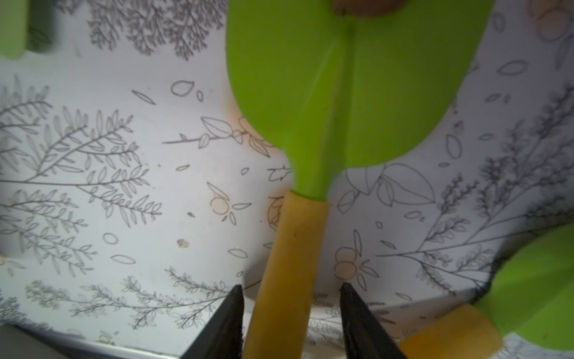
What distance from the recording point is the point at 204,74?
0.07 metres

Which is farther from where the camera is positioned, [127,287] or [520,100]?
[127,287]

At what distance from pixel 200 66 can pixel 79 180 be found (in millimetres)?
70

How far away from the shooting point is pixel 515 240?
85 millimetres

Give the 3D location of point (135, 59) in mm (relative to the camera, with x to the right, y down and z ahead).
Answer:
(-53, -39, 69)

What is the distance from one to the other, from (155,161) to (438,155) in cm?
11.0

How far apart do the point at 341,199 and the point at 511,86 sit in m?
0.07

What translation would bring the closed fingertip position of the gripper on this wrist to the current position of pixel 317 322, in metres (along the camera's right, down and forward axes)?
(0.013, 0.017, 0.008)

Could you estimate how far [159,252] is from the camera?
3.68 inches

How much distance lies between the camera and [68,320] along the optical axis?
11.0cm

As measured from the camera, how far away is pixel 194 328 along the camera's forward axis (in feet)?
0.35

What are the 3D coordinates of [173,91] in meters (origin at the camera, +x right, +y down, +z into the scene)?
(-0.042, -0.030, 0.072)

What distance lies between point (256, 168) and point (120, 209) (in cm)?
6.3

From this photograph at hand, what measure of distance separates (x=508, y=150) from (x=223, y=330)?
0.12 metres

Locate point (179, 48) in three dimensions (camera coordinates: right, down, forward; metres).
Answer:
(-0.037, -0.042, 0.068)

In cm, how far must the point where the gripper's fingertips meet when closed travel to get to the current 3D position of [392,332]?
5.8

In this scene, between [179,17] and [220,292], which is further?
[220,292]

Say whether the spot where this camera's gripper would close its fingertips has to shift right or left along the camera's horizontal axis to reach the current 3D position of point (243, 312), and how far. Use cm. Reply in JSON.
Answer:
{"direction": "left", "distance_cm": 2.3}

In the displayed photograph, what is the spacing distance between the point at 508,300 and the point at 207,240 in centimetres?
13.3

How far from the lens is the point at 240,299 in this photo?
88 mm

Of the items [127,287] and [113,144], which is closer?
[113,144]

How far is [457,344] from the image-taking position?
8.7 cm

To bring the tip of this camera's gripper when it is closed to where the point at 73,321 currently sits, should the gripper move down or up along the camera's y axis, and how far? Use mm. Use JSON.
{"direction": "down", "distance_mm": 21}

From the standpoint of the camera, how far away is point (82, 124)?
0.08m

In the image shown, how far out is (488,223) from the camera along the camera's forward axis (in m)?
0.08
